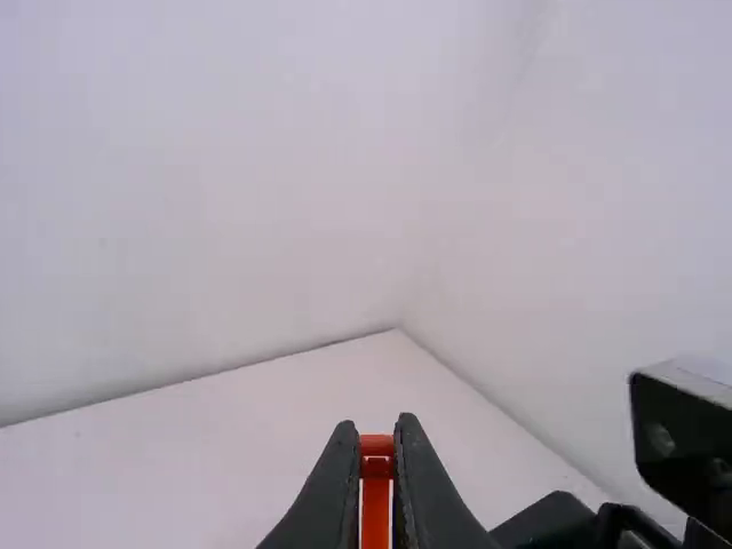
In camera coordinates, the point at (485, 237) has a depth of 0.928 m.
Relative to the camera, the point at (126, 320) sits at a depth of 0.498 m.
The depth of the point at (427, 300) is 1.013 m.
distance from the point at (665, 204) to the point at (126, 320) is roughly 0.822 m
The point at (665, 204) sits 0.743 m from the camera.
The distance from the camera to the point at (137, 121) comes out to 0.400 m.
